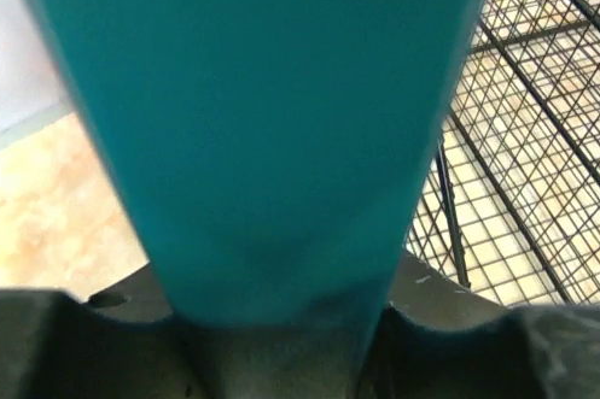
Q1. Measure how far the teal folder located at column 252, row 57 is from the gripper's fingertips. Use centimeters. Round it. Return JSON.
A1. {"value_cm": 11}

